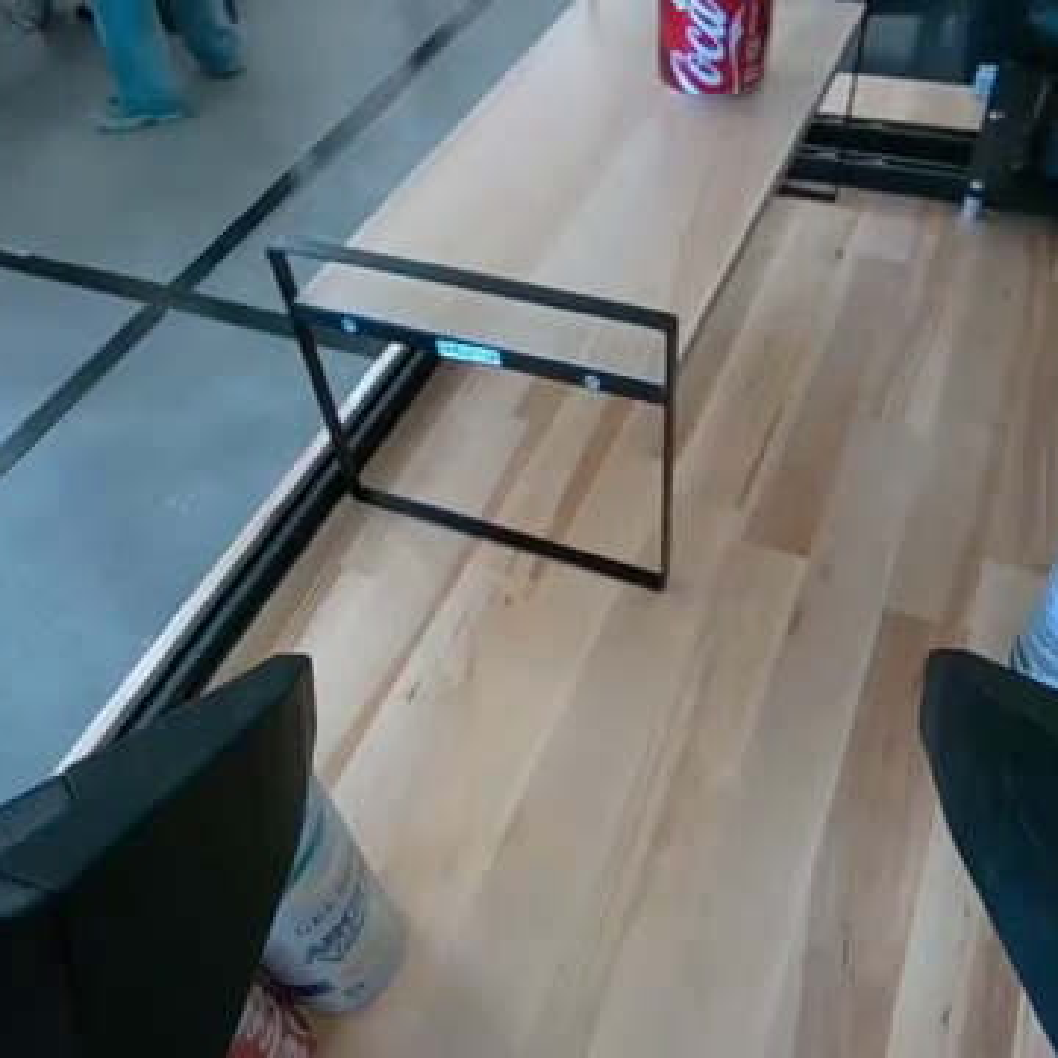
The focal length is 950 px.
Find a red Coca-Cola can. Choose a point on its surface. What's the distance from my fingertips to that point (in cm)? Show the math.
Where the fingertips would meet: pixel (624, 703), depth ≈ 11.0 cm
Red Coca-Cola can: pixel (695, 60), depth ≈ 55.2 cm
Ahead = object depth − fingertip depth = 55.2 − 11.0 = 44.2 cm
Right of the fingertips ≈ 8.3 cm
Down from the fingertips ≈ -29.8 cm
Straight-line distance = √(ahead² + right² + down²) = √(44.2² + 8.3² + (-29.8)²) = 53.9 cm
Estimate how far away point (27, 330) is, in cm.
214.0
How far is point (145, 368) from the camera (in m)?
2.023
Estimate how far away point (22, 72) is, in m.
3.012
